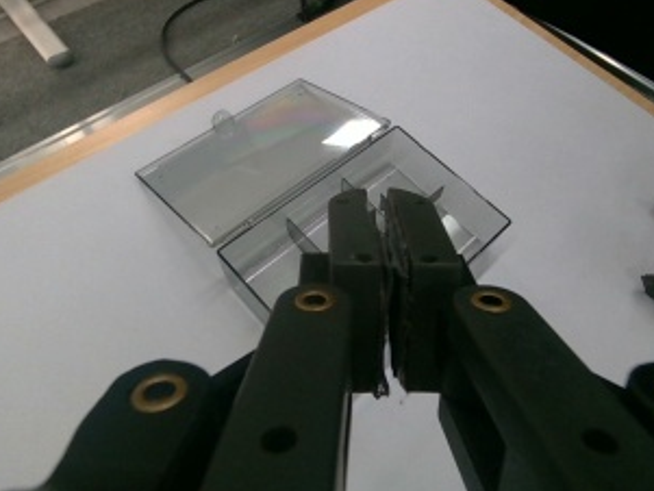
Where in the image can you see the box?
(450,211)

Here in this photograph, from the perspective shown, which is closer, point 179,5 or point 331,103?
point 331,103

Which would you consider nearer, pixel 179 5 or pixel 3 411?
pixel 3 411

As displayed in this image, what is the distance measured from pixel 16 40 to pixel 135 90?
16.05 inches

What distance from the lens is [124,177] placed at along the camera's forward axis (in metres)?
0.41

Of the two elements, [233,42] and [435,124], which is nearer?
[435,124]

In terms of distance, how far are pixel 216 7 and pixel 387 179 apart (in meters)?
1.35

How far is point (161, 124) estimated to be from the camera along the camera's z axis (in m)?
0.44

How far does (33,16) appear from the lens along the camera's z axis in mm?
1380

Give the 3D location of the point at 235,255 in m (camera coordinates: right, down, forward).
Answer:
(-0.066, 0.007, 0.349)

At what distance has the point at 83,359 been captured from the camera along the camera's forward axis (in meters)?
0.33

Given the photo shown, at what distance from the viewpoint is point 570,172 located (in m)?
0.44

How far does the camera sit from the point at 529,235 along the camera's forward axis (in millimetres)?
400

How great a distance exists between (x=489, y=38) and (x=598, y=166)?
7.72 inches

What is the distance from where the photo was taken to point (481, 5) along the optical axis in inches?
21.91

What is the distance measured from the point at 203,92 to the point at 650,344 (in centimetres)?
46.3

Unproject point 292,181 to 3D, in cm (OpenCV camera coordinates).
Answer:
(-2.9, -5.4, 40.2)

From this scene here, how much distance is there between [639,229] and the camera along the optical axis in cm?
41.2
